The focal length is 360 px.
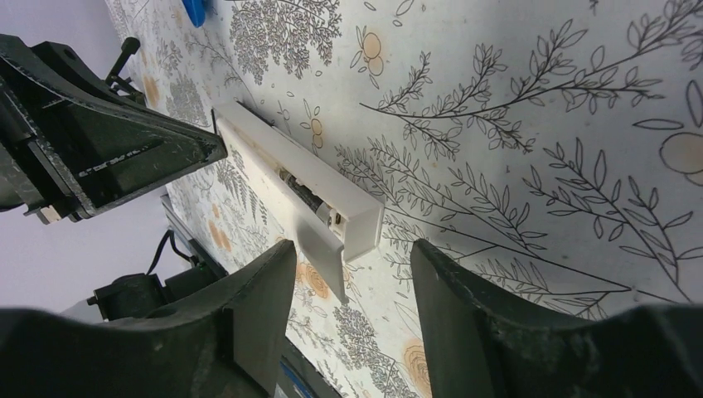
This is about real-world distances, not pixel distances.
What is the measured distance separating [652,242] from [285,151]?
0.533ft

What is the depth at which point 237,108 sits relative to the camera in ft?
0.81

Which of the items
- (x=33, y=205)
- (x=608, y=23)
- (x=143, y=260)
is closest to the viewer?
(x=608, y=23)

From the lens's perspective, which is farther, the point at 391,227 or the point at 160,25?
the point at 160,25

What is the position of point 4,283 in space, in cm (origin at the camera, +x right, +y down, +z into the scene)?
(-61.4, 14.0, 62.3)

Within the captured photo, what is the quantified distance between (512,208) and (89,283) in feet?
2.77

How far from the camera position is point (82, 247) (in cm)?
68.5

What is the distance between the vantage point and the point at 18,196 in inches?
8.31

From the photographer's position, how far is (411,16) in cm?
12.3

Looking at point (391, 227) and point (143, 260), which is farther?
point (143, 260)

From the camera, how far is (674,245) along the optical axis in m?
0.09

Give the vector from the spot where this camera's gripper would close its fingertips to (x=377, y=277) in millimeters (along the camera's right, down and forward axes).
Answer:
(13, 22, 47)

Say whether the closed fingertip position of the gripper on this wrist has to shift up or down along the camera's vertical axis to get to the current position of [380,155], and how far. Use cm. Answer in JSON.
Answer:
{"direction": "up", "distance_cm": 3.9}

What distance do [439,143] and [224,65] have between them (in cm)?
19.6

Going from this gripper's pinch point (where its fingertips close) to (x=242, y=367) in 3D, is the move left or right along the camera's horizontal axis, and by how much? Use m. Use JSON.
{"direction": "left", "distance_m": 0.025}

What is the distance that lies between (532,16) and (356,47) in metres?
0.07

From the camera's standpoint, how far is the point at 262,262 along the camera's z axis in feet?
0.37

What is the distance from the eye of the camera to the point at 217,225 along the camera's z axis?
1.439 ft

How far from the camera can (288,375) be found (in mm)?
398

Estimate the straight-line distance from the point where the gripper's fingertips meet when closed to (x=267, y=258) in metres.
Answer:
0.04

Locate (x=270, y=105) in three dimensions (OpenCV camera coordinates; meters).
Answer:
(-0.053, -0.061, 0.224)

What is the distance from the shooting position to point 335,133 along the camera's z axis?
181 millimetres

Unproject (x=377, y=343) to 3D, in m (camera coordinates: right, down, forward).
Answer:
(0.014, 0.087, 0.222)

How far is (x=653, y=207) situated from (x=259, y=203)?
261 millimetres

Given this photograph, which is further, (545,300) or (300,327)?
(300,327)

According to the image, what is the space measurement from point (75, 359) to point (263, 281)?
0.204 ft

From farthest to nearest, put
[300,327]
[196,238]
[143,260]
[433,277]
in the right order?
[143,260], [196,238], [300,327], [433,277]
